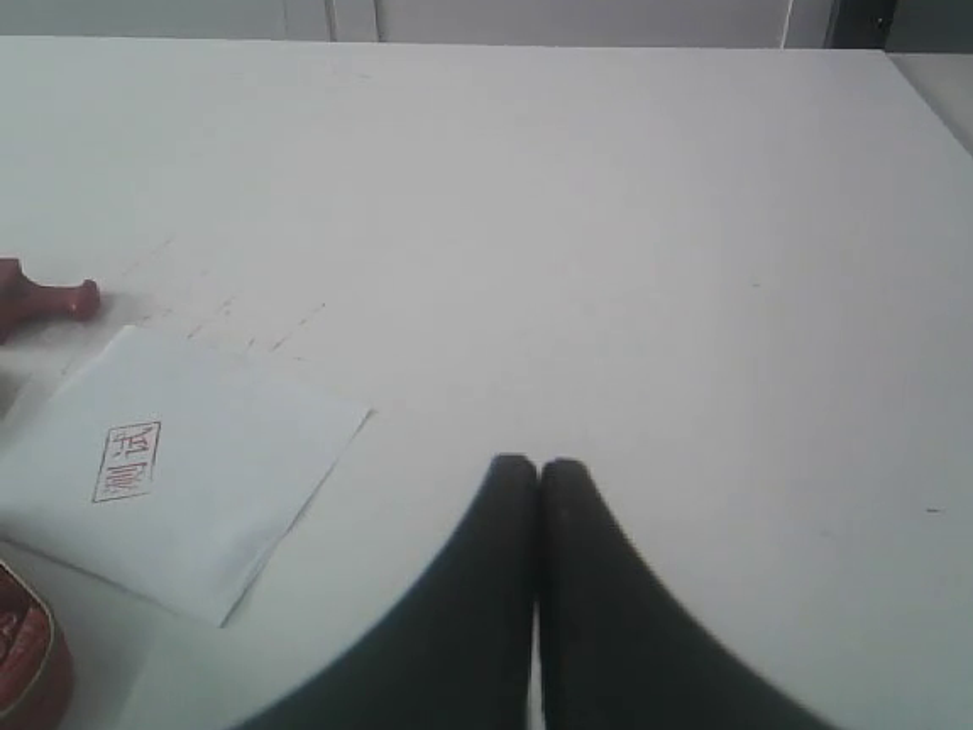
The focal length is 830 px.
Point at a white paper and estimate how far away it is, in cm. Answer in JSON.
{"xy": [163, 473], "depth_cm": 33.2}
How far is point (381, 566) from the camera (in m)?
0.294
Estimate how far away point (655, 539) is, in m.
0.301
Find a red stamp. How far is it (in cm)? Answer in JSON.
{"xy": [126, 473], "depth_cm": 33.2}
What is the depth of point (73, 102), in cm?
61.1
